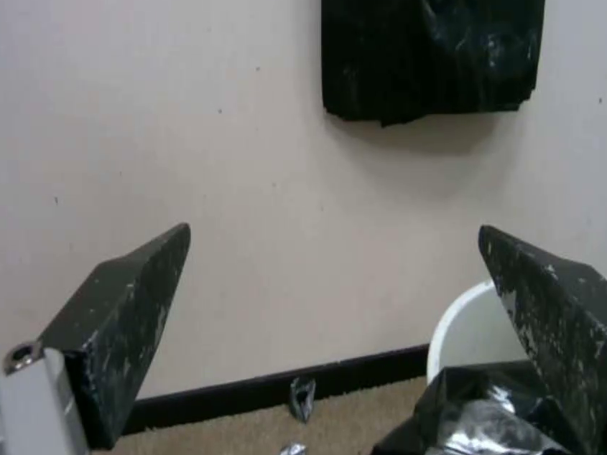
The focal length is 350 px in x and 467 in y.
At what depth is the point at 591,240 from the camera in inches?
25.92

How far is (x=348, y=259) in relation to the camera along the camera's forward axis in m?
0.62

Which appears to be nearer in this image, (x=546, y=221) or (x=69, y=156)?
(x=69, y=156)

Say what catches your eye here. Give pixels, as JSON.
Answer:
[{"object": "trash bag", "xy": [464, 420]}]

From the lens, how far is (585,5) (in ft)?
1.75

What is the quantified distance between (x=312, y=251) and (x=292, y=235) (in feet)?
0.14

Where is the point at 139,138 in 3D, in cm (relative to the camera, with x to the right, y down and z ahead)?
(-24.0, -9.9, 52.1)

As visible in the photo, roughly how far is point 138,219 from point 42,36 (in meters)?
0.22

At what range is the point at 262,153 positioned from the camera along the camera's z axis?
54.8 centimetres

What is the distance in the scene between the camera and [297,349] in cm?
66.1

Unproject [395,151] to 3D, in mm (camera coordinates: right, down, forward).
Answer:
(150, -93, 572)

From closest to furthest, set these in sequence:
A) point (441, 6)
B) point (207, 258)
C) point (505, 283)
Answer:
point (505, 283), point (441, 6), point (207, 258)

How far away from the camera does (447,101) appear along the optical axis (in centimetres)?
50.1

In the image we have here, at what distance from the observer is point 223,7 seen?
48.5 cm

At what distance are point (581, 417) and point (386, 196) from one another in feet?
1.72

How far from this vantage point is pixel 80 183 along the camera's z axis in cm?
52.9

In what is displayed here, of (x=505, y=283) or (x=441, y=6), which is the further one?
(x=441, y=6)

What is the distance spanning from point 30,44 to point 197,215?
10.83 inches
